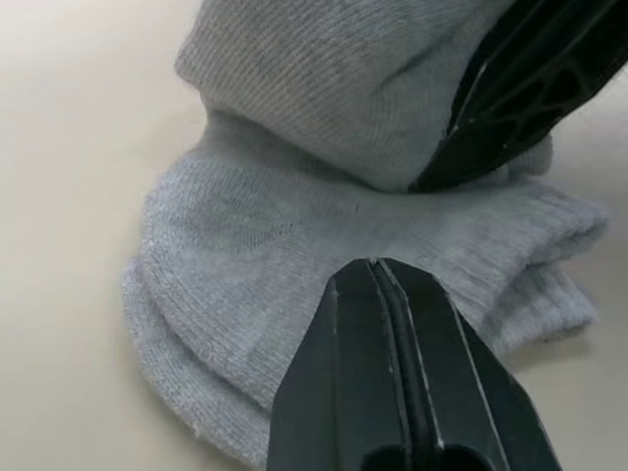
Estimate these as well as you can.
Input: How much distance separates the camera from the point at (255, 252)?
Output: 11.0 centimetres
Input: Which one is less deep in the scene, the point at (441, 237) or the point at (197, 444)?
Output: the point at (197, 444)
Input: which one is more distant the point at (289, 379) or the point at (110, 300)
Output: the point at (110, 300)
